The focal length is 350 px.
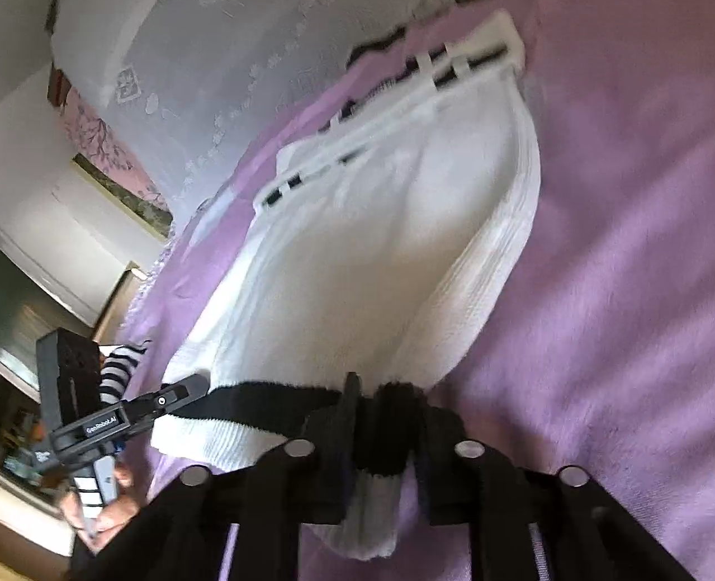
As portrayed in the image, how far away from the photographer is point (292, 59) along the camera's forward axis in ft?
2.322

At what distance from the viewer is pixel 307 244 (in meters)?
0.253

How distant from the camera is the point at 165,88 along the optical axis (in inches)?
32.20

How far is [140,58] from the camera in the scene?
2.384 ft

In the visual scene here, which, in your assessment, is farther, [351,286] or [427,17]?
[427,17]

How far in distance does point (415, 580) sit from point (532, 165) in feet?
0.598

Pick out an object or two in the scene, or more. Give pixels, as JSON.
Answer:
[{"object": "white lace curtain", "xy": [249, 28]}]

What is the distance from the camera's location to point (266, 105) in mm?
833

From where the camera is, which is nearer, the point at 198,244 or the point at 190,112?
the point at 198,244

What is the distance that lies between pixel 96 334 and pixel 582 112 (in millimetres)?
2006

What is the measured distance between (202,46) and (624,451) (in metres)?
1.071

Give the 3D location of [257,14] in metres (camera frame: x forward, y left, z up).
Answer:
(0.611, 0.256, 0.662)

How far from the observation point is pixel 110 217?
1.546 m

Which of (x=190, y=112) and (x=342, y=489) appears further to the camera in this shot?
(x=190, y=112)

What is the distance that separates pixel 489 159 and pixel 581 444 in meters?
0.156

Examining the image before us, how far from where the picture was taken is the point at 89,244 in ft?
4.785

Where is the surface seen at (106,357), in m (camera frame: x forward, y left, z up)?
(0.470, 0.433, -0.111)

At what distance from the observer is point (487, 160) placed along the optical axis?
177 millimetres
